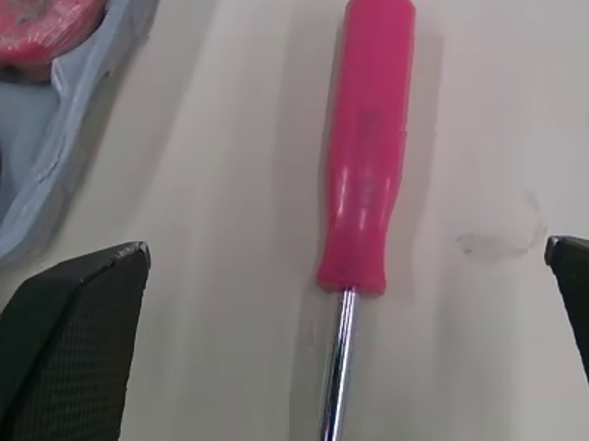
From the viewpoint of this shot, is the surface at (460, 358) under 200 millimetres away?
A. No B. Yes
B

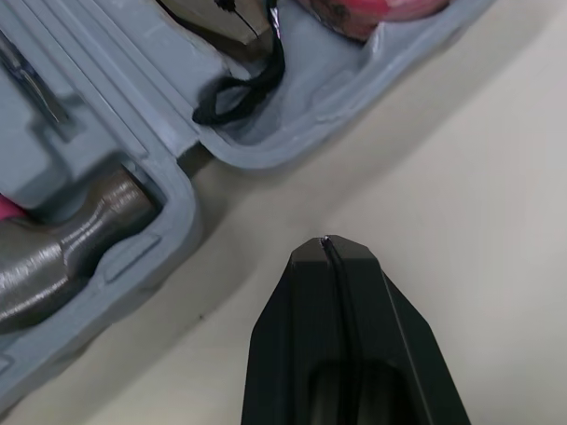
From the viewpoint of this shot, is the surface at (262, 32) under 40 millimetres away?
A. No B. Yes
A

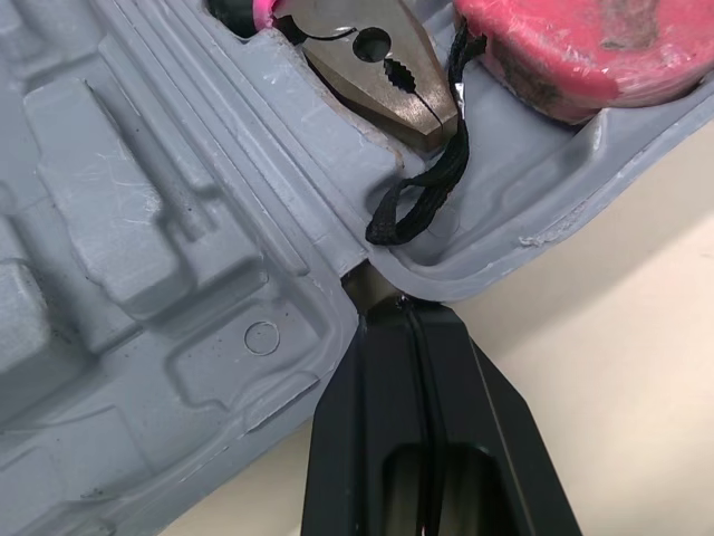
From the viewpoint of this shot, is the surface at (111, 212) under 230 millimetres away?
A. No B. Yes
B

